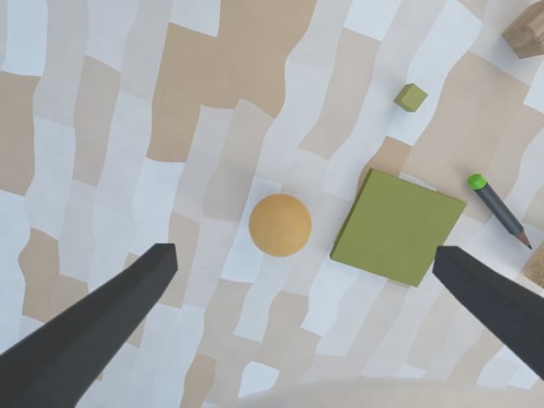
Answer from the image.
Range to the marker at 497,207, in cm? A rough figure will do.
28 cm
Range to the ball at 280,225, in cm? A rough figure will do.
24 cm
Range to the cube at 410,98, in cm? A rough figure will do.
24 cm
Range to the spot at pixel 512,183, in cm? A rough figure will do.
28 cm
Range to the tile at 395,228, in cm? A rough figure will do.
29 cm
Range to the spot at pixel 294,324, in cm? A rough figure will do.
33 cm
